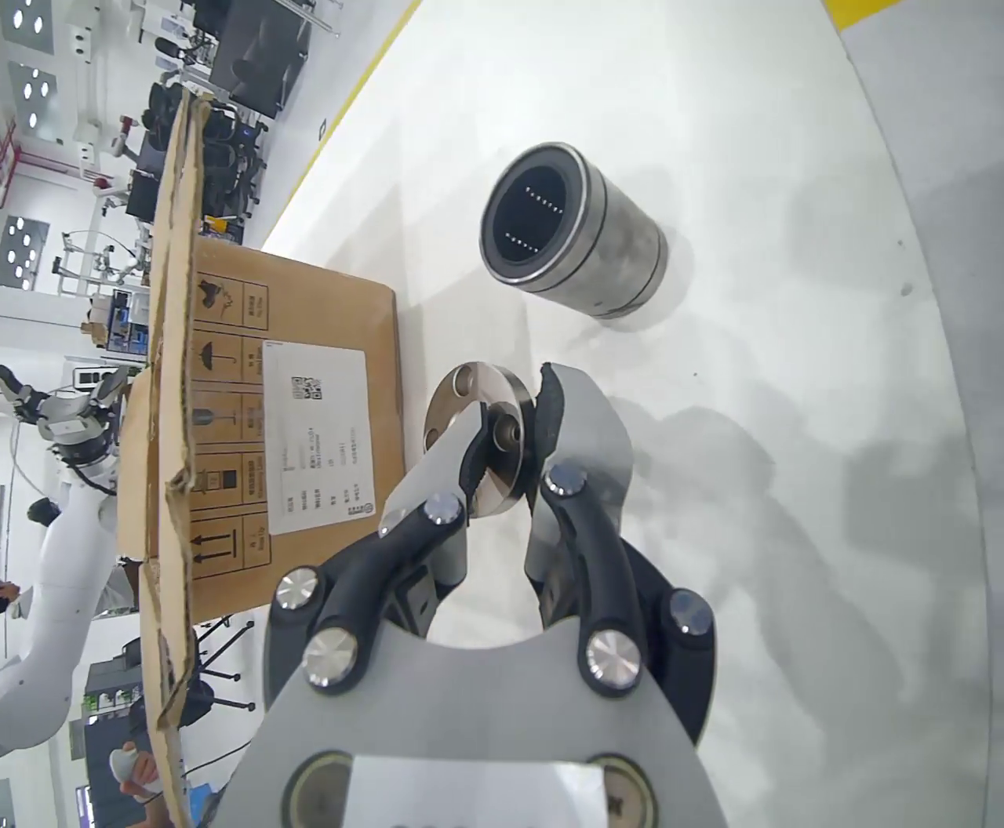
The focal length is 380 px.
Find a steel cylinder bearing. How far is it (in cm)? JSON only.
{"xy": [578, 232], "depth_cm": 12.3}
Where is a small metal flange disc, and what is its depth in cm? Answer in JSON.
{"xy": [455, 396], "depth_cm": 14.1}
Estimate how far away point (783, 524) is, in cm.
13.3
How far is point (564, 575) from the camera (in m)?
0.08
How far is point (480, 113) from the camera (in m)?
0.27
